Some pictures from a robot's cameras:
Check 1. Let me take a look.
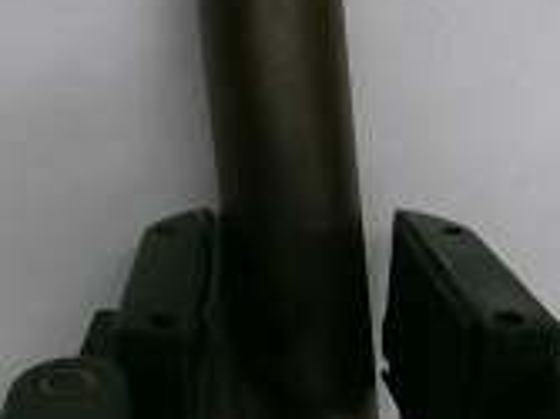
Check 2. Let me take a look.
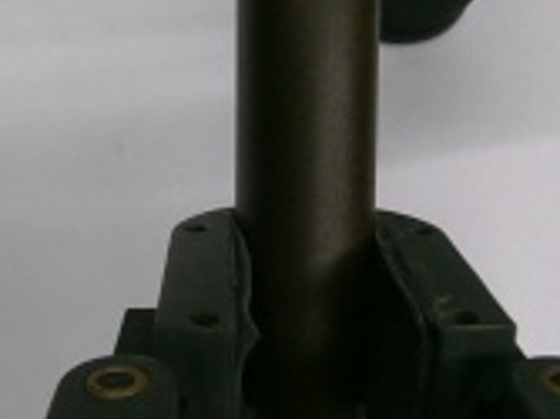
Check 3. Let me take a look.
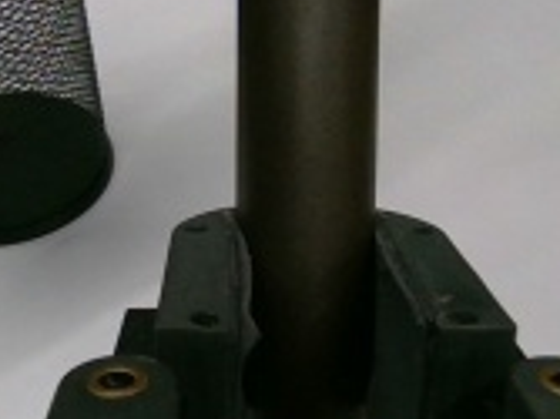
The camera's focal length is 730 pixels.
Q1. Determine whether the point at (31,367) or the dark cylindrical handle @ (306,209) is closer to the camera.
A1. dark cylindrical handle @ (306,209)

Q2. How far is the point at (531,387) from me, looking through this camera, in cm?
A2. 6.3

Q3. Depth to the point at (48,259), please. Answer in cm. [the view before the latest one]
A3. 19.4

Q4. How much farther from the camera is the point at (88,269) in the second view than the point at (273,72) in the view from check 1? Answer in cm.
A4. 11.5

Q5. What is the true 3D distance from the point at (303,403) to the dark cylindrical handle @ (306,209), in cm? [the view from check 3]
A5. 2.3

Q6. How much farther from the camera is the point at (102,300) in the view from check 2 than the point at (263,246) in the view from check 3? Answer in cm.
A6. 10.9

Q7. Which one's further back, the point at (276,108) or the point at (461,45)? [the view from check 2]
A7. point at (461,45)

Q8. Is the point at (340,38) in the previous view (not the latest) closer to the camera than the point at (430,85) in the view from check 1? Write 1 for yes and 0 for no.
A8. 1

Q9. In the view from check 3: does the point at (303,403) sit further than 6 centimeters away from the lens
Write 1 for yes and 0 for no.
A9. 1

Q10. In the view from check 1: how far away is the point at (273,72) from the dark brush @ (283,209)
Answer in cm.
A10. 1.5

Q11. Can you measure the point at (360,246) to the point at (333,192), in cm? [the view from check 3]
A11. 0.7

